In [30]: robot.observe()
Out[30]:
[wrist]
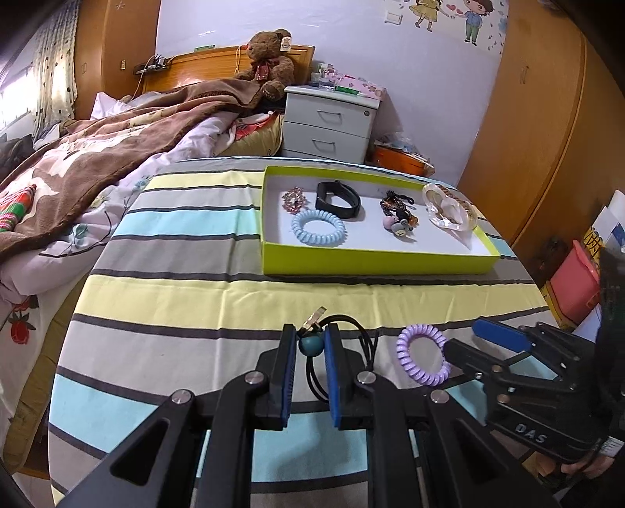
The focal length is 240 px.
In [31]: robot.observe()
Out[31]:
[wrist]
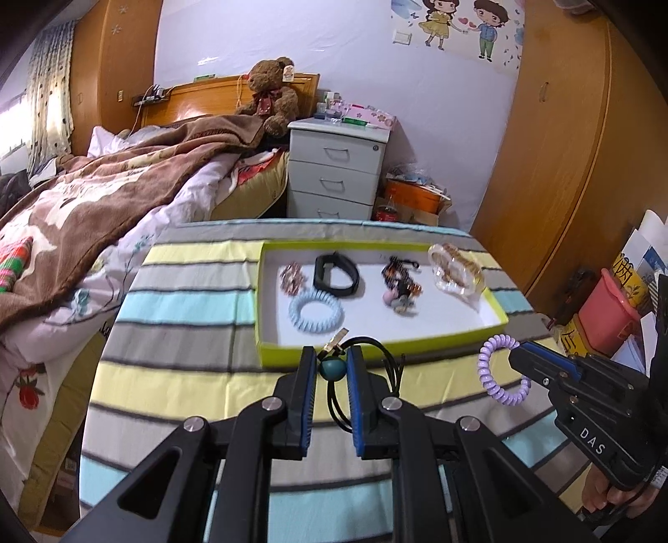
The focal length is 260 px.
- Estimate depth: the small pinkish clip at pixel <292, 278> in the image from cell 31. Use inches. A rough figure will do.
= 12
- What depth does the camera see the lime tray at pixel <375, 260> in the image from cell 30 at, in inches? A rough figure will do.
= 8
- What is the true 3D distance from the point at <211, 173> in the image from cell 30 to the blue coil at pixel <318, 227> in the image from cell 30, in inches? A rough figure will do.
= 8
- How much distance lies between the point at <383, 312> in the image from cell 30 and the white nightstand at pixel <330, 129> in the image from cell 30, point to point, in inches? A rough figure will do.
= 37
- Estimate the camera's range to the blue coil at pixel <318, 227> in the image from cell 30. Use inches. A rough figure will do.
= 10
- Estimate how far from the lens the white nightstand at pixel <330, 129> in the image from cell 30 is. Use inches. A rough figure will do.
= 35
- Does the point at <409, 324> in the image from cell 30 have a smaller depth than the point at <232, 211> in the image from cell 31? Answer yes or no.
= Yes
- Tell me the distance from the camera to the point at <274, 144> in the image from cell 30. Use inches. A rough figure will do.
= 37
